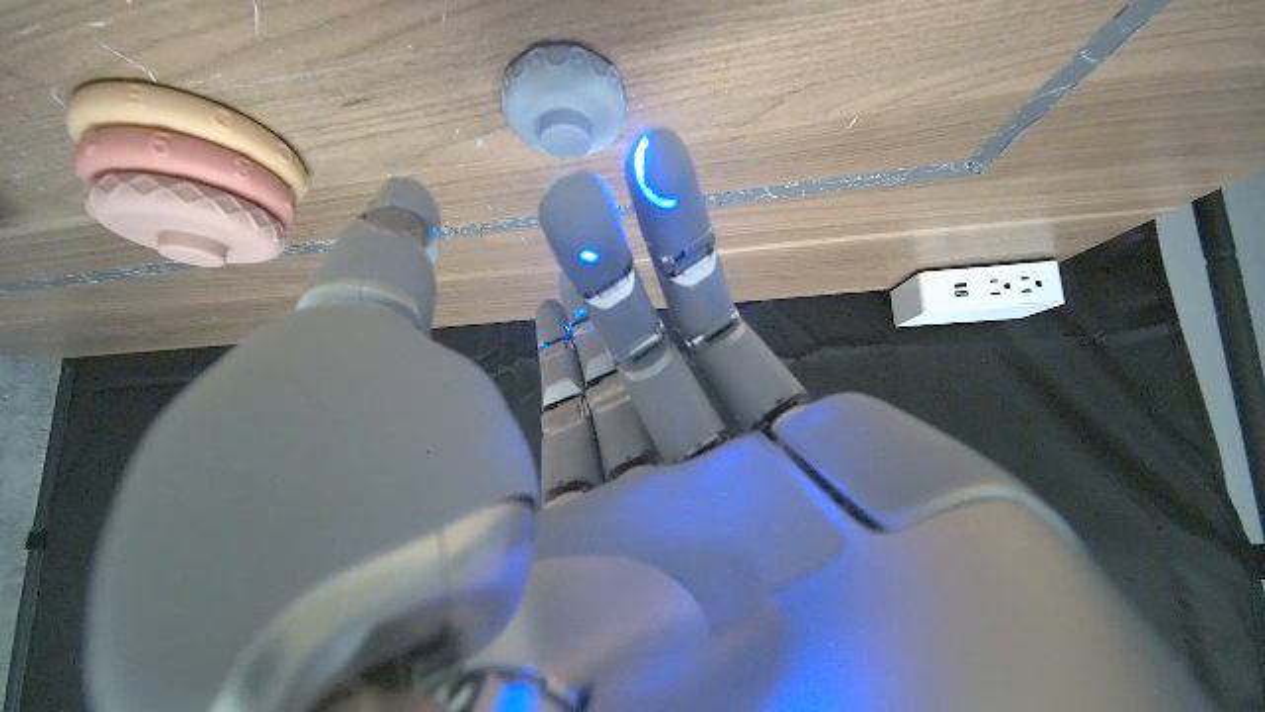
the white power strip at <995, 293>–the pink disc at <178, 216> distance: 0.669 metres
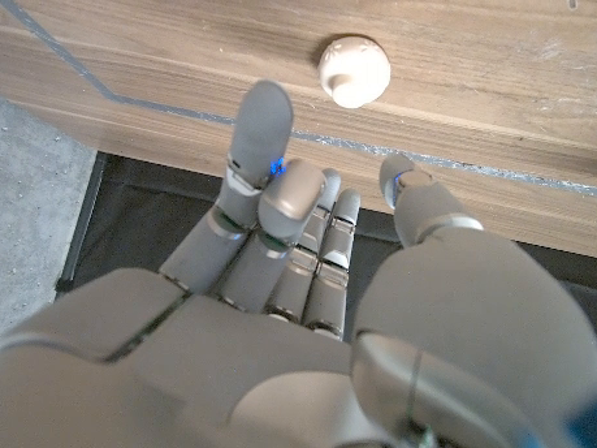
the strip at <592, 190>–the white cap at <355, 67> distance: 0.306 metres
